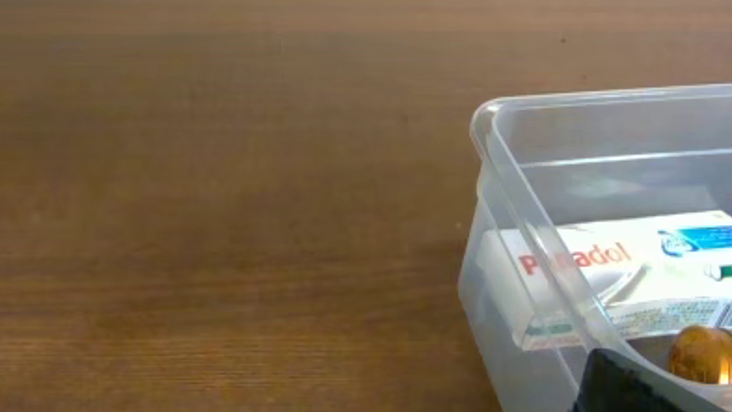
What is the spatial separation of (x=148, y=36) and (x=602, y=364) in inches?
17.04

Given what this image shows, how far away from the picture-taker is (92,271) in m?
0.284

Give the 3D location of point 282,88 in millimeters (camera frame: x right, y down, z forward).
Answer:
(-58, -81, 410)

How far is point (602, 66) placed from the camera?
1.548 ft

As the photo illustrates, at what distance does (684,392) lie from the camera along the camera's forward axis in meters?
0.084

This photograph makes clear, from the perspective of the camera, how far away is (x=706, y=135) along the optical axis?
282 millimetres

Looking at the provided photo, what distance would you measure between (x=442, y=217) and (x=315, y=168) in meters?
0.078

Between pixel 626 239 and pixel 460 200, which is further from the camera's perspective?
pixel 460 200

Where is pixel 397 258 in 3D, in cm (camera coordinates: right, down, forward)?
(1.5, 2.6, 31.4)

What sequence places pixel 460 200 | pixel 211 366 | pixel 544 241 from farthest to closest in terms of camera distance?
1. pixel 460 200
2. pixel 211 366
3. pixel 544 241

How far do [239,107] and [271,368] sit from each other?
0.192m

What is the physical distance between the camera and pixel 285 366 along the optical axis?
10.33 inches

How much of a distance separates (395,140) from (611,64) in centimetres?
20.2

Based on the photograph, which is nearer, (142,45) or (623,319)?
(623,319)

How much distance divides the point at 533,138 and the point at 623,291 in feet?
0.244

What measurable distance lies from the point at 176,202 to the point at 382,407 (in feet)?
0.508

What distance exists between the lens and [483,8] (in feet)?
1.726

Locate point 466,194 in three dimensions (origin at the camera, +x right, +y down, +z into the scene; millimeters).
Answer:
(56, -7, 353)

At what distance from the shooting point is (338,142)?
37.4cm

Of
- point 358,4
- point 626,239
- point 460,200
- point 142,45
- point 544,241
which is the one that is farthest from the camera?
point 358,4

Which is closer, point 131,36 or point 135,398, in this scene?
point 135,398

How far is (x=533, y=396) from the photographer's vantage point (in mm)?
238

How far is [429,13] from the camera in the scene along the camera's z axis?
1.671 feet
